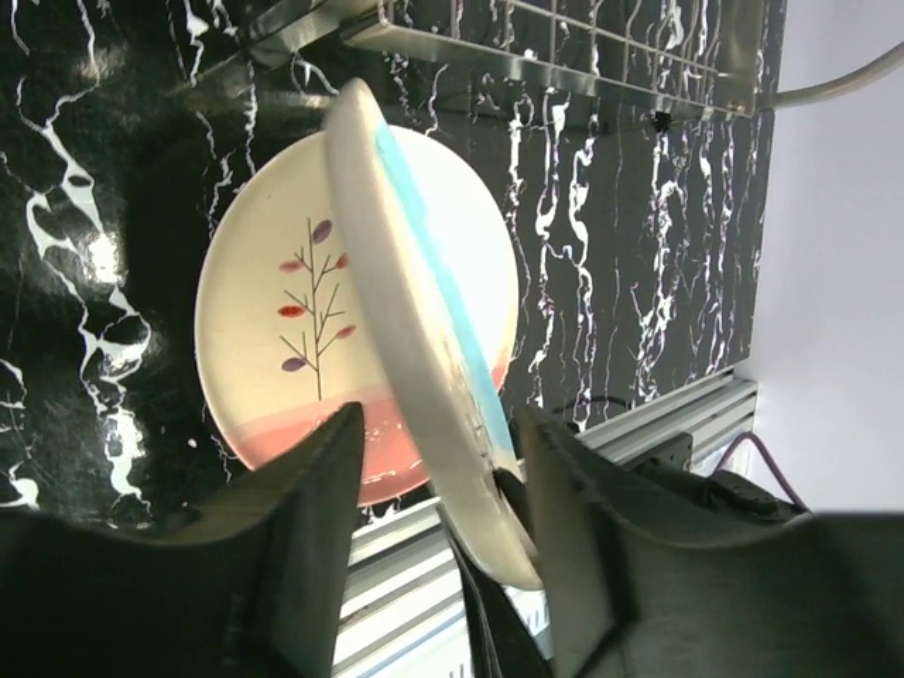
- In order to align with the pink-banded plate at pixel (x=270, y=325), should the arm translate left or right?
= left
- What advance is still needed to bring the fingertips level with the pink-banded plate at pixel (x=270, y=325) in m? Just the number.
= 0.096
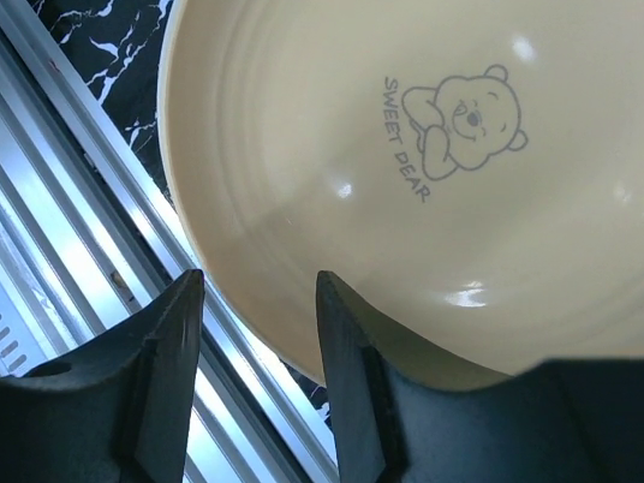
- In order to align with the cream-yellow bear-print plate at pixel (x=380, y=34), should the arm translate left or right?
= right
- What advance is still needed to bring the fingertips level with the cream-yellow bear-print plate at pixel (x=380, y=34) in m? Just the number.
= 0.081
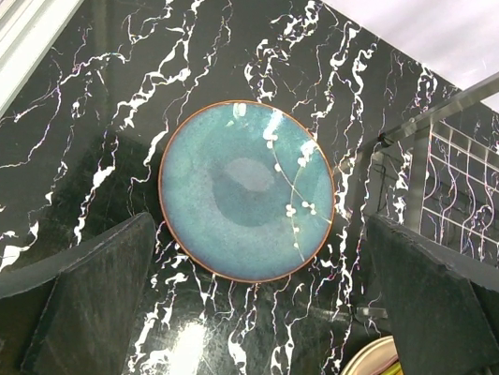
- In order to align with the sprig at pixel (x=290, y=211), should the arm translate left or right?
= right
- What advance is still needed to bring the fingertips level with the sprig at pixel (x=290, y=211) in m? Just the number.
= 0.180
